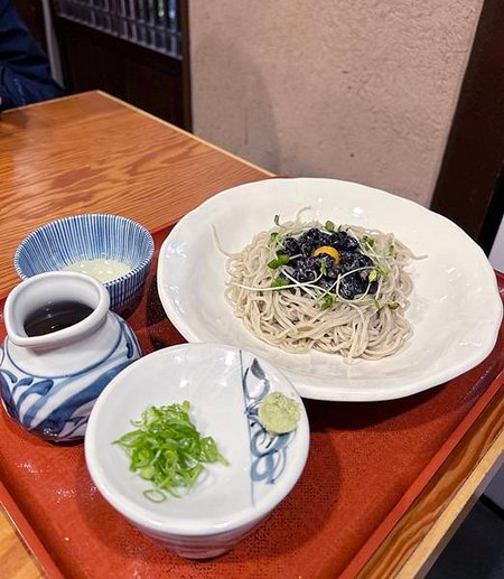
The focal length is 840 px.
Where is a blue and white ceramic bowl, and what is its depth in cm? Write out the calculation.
Location: (213, 416)
Opposite edges: (157, 353), (240, 539)
Span in the image = sqrt((240 - 157)^2 + (539 - 353)^2) = 204 px
Physical span: about 11.7 cm
Distance from the camera = focal length * physical span / span in the image = 840 * 11.7 / 204 = 48.2 cm
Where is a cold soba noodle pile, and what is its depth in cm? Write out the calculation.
Location: (323, 288)
Opposite edges: (226, 270), (408, 304)
Span in the image = sqrt((408 - 226)^2 + (304 - 270)^2) = 185 px
Physical span: about 14.0 cm
Distance from the camera = focal length * physical span / span in the image = 840 * 14.0 / 185 = 63.6 cm
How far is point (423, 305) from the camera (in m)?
0.647
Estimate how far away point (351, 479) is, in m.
0.533
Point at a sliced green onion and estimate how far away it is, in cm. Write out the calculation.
Location: (168, 449)
Opposite edges: (142, 412), (193, 485)
Span in the image = sqrt((193 - 142)^2 + (485 - 412)^2) = 89 px
Physical span: about 5.1 cm
Distance from the camera = focal length * physical span / span in the image = 840 * 5.1 / 89 = 48.1 cm
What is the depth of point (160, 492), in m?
0.467
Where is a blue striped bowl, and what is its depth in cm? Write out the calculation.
Location: (91, 246)
Opposite edges: (21, 242), (151, 259)
Span in the image = sqrt((151 - 21)^2 + (259 - 242)^2) = 131 px
Physical span: about 10.0 cm
Distance from the camera = focal length * physical span / span in the image = 840 * 10.0 / 131 = 64.1 cm
